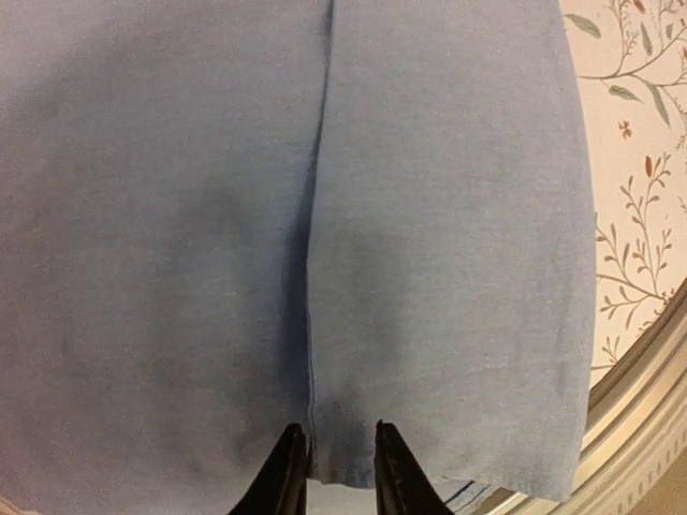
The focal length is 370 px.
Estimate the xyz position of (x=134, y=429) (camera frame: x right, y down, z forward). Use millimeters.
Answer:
(-75, 65, 109)

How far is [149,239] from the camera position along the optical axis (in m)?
0.10

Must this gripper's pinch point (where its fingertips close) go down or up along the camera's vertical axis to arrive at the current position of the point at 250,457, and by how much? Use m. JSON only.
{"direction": "down", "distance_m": 0.022}

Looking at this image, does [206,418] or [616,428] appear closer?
[206,418]

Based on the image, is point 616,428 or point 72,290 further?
point 616,428

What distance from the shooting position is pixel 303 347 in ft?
0.37

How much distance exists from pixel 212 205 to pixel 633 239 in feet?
0.61

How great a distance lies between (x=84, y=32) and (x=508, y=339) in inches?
7.73

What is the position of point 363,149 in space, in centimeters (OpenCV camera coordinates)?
(0.7, -3.1, 10.9)

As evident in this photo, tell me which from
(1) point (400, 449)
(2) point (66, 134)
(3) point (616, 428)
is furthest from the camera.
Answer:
(3) point (616, 428)

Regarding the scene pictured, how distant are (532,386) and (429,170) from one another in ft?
0.32

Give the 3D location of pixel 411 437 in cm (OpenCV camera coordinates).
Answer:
(2.6, 6.8, 12.1)

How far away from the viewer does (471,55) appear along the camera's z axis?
0.367ft

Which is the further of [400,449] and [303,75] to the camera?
[303,75]

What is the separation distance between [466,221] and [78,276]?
0.13m

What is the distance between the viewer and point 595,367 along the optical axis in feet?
0.46

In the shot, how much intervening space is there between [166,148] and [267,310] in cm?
6.1

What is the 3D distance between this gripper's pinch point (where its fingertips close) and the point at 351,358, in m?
0.03

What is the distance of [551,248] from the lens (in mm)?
128

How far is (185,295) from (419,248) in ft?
0.25

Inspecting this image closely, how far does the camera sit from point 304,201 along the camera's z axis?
0.11 metres

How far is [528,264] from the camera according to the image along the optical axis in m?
0.13

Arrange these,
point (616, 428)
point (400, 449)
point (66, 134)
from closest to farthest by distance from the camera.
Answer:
point (400, 449) → point (66, 134) → point (616, 428)

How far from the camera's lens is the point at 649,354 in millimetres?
148

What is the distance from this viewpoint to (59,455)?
0.10m

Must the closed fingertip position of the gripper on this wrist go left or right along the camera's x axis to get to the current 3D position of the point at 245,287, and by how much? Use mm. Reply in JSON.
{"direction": "left", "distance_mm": 29}

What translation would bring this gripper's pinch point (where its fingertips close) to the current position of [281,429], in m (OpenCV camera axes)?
(-0.020, 0.008, 0.020)
